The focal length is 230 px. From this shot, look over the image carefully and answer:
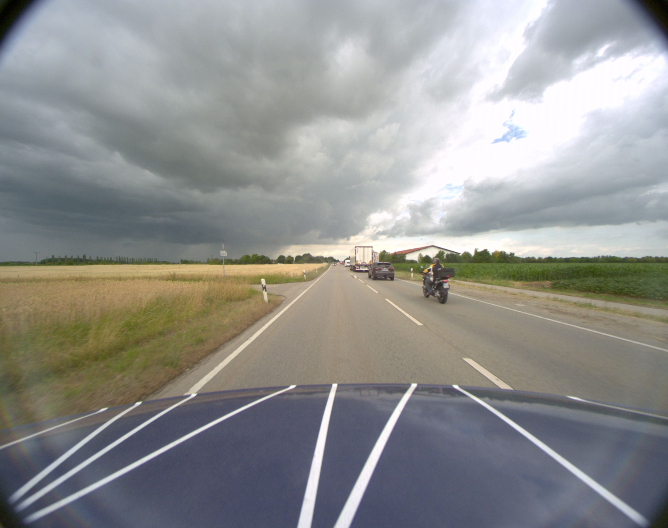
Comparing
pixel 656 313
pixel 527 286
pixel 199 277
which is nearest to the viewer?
pixel 656 313

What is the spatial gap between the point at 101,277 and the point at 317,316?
2210 centimetres

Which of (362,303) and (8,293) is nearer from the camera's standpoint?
(362,303)

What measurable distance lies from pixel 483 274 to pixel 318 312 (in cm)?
2123

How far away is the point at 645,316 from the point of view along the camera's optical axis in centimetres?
784

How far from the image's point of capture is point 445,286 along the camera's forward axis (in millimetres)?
7797

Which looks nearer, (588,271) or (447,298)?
(447,298)

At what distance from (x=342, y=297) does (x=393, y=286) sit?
230 inches

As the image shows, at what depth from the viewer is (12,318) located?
5.61 m

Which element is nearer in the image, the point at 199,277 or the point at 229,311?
the point at 229,311

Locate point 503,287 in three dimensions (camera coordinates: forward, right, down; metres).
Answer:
(17.25, 12.37, 1.53)

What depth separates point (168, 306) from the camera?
8227 millimetres

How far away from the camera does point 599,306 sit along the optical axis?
31.7ft

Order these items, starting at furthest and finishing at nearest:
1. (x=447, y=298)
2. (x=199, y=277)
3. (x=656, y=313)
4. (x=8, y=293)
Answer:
(x=199, y=277)
(x=8, y=293)
(x=656, y=313)
(x=447, y=298)

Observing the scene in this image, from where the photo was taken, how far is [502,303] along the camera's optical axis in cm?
939

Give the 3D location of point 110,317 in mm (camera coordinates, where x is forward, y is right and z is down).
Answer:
(6521, -6238, 1401)

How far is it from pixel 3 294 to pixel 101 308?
7668 mm

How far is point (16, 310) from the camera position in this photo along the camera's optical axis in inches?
262

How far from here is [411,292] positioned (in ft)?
41.5

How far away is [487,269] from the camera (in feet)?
83.2

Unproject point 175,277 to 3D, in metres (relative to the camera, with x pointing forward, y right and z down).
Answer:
(19.16, -13.02, 0.90)

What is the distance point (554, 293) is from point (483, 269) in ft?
45.6

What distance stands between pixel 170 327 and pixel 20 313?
4.04 metres
